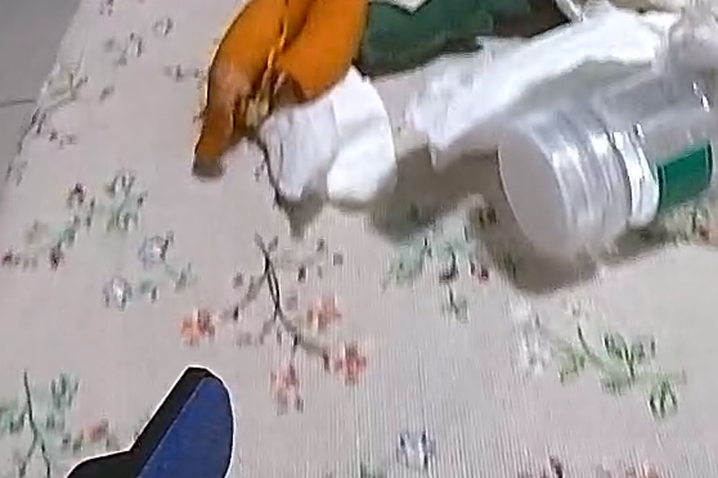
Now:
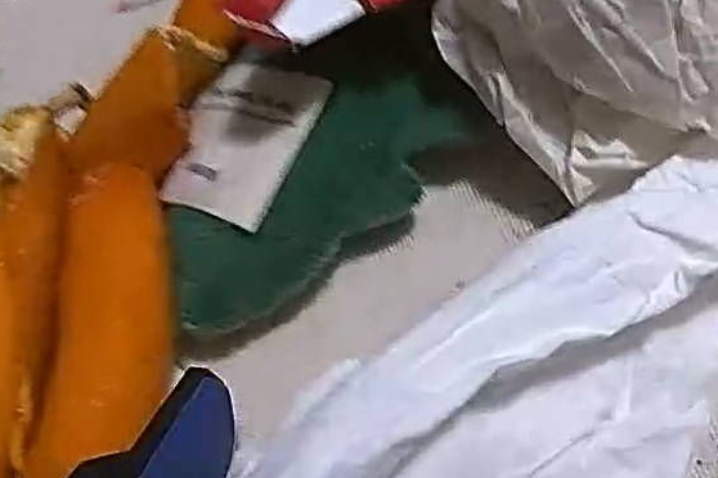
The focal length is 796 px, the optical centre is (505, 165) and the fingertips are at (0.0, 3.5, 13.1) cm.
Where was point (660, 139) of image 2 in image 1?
[628, 4]
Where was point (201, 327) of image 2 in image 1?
[371, 51]
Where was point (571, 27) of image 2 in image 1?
out of view
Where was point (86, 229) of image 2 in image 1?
out of view
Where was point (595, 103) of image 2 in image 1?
out of view
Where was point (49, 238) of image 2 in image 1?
out of view
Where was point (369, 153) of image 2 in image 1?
out of view
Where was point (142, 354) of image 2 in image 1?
[347, 40]
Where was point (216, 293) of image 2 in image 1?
[383, 38]
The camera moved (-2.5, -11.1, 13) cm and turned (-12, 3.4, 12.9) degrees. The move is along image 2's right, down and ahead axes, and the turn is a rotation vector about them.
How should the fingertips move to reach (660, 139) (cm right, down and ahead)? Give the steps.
Same point in image 1: (628, 4)
Lens distortion: small
With the camera's turn undone = (628, 4) rotated by (12, -3.4, -12.9) degrees = (526, -197)
Disparity in y = -197 - 139 = -336 px
Pixels from centre = -197 - 165 = -362 px
Depth = (focal length · move down - pixels from centre · move ahead) / disparity = (796 · (-11.1) - (-362) · 13) / (-336) = (-8835.6 - (-4706)) / (-336) = -4129.6 / (-336) = 12.3 cm
Right of the camera = (x - centre x) · depth / focal length = (660 - 505) · 12.3 / 796 = 2.4 cm
Down from the camera = (y - centre y) · depth / focal length = (139 - 165) · 12.3 / 796 = -0.4 cm
From the fingertips = (right, down, depth) - fingertips = (2.4, -0.4, 12.3) - (0.0, 3.5, 13.1) = (2.4, -3.9, -0.8) cm
Is that point where the fingertips would close? no
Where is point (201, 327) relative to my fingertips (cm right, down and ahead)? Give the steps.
Same point in image 1: (371, 51)
Lens distortion: significant, but it mostly cancels in the depth
With the camera's turn undone = (371, 51) rotated by (12, -3.4, -12.9) degrees = (271, -87)
Disparity in y = -87 - 327 = -414 px
Pixels from centre = -87 - 165 = -252 px
Depth = (focal length · move down - pixels from centre · move ahead) / disparity = (796 · (-11.1) - (-252) · 13) / (-414) = (-8835.6 - (-3276)) / (-414) = -5559.6 / (-414) = 13.4 cm
Right of the camera ≈ -5.5 cm
Down from the camera ≈ 2.9 cm
From the fingertips = (right, down, depth) - fingertips = (-5.5, 2.9, 13.4) - (0.0, 3.5, 13.1) = (-5.5, -0.6, 0.3) cm
Is that point where the fingertips would close? no
